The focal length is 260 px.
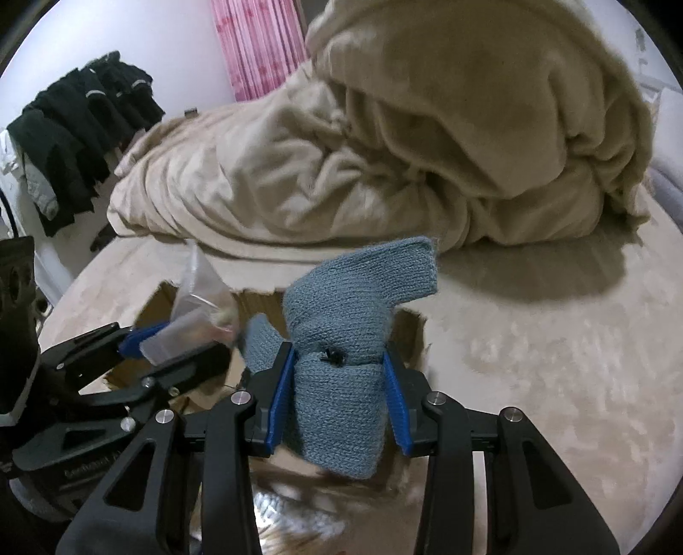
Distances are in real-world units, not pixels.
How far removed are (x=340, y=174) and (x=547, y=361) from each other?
292mm

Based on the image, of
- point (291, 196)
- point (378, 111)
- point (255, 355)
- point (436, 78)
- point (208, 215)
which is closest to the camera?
point (255, 355)

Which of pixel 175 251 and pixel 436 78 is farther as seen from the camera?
pixel 175 251

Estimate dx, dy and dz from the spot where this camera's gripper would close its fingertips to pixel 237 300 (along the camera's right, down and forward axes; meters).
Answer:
(-0.086, -0.019, 0.083)

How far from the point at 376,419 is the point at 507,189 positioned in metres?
0.267

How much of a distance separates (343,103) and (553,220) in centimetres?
31.3

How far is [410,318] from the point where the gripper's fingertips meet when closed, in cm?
6.8

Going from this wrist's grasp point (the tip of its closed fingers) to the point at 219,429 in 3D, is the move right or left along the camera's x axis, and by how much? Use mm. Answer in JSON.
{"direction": "left", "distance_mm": 34}

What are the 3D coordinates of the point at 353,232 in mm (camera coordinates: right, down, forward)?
(18, -57, 311)

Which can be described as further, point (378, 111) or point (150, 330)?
point (378, 111)

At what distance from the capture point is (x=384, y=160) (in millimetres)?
290

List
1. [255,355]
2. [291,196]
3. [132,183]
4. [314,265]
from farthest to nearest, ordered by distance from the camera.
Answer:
[132,183] → [314,265] → [291,196] → [255,355]

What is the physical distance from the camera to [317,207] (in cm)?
29.5

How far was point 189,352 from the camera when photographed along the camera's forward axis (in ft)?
0.385

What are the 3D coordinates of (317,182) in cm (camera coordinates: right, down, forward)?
(-2.3, -11.2, 28.5)

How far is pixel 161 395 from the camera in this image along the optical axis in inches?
3.60

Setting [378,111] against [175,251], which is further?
[175,251]

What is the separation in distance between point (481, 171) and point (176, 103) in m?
2.561

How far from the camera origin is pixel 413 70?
0.148 meters

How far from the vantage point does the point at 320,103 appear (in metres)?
0.271

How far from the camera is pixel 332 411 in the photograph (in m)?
0.094

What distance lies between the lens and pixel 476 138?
17.9 cm

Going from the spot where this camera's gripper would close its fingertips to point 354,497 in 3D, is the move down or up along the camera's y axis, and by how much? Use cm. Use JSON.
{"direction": "down", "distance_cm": 11.6}

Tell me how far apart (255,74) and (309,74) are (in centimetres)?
249.7

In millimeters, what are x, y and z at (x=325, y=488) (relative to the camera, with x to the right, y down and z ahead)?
(-9, 148, 144)

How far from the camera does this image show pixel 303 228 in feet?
1.046

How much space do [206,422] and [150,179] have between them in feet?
1.918
